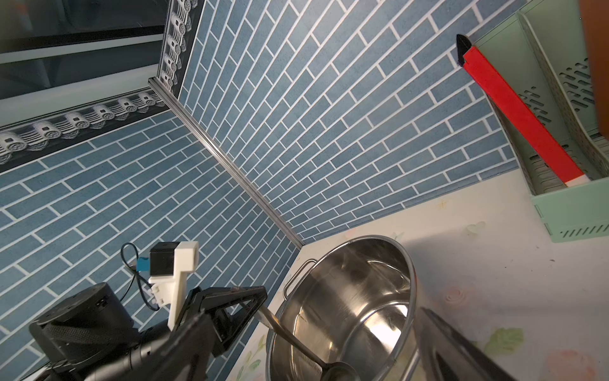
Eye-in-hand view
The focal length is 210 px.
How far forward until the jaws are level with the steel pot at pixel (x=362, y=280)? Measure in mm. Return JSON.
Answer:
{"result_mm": 269}
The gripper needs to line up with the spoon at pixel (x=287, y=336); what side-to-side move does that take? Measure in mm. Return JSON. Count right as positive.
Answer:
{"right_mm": -32}
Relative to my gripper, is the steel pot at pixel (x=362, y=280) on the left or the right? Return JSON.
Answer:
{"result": "right"}
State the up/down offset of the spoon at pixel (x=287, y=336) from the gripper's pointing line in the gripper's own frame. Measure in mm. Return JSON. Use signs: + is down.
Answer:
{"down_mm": 232}
